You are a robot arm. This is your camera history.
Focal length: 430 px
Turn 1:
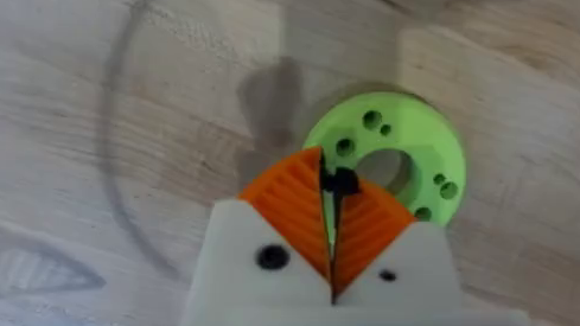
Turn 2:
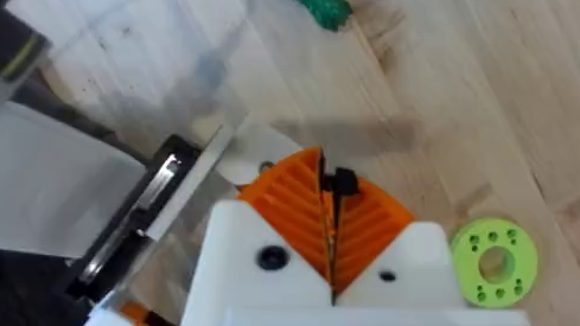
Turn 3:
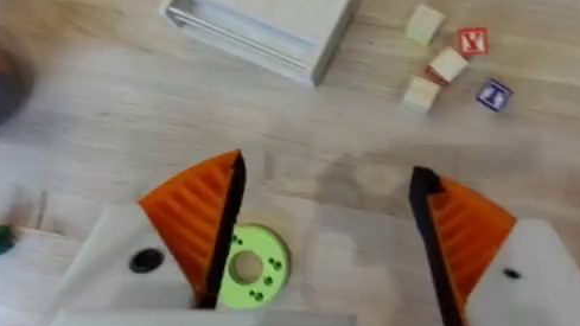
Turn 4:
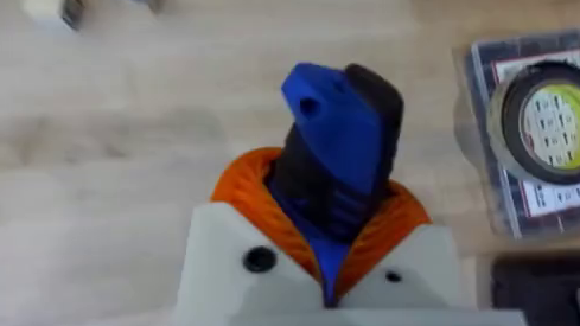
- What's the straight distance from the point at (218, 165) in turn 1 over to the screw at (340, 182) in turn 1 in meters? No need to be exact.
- 0.08 m
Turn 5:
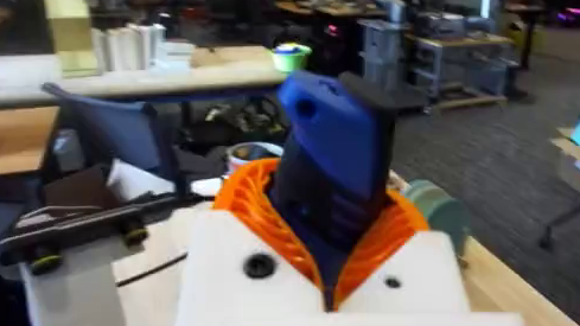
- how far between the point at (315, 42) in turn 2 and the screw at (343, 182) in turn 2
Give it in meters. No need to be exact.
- 0.27 m
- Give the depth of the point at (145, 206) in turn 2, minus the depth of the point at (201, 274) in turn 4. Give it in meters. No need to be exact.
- 0.10 m
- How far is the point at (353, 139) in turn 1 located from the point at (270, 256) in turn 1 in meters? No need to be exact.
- 0.09 m
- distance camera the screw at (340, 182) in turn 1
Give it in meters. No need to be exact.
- 0.18 m
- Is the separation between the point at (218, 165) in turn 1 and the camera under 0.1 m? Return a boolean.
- False
